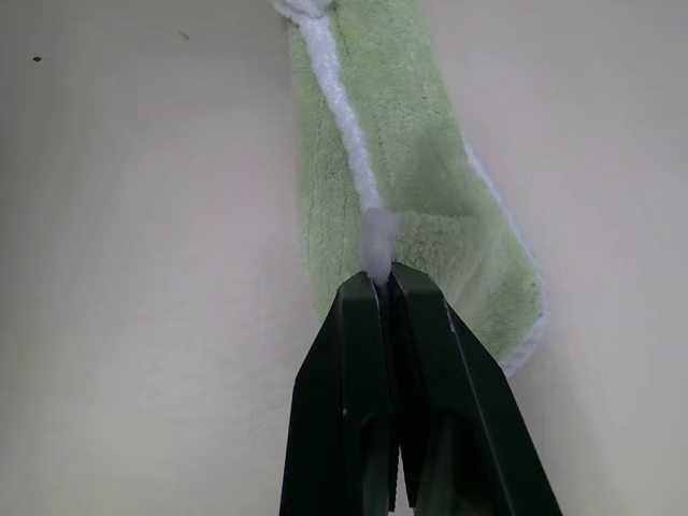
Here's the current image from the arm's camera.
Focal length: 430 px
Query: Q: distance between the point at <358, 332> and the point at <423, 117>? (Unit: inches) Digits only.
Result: 5.2
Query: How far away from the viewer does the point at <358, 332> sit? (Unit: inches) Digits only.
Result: 2.7
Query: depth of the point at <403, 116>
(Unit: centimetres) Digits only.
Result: 17.1
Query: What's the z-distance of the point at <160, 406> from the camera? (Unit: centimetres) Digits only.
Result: 14.9
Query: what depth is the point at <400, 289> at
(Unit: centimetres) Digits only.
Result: 7.6
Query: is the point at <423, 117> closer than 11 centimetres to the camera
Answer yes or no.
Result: No
